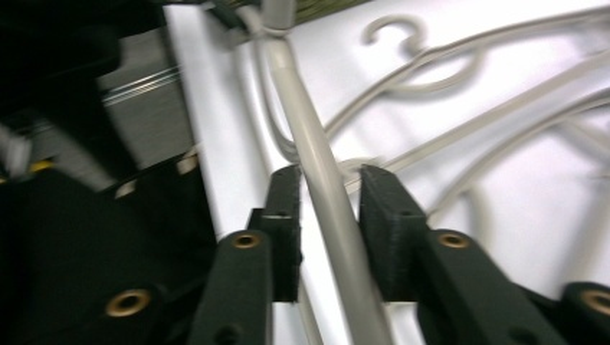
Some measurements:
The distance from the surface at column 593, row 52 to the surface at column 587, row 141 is 11.5 centimeters.
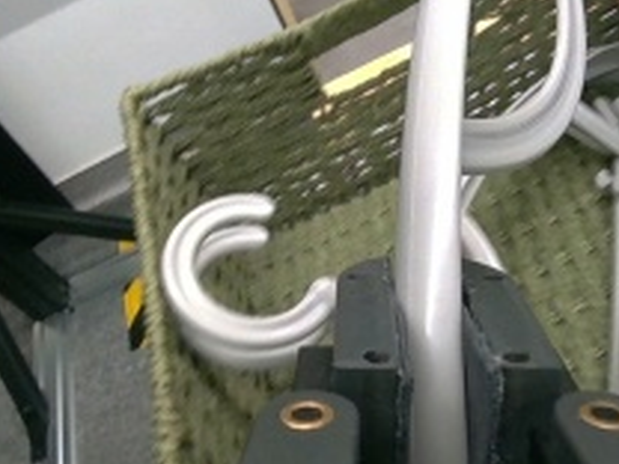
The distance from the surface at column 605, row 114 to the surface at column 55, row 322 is 119.9 centimeters.
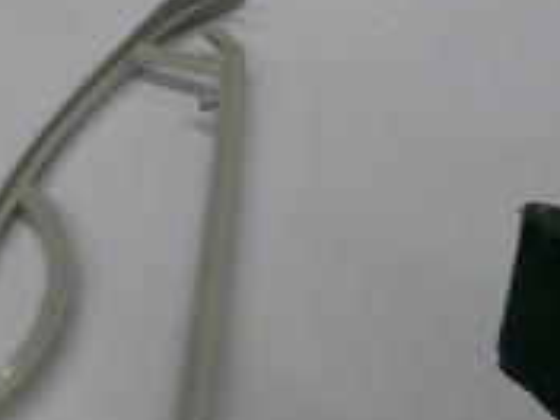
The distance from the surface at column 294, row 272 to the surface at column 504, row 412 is 8.0 centimeters.
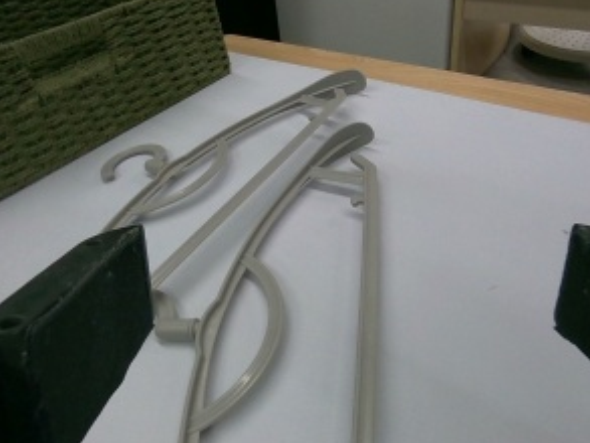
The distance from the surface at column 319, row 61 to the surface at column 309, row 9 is 122.6 centimeters.
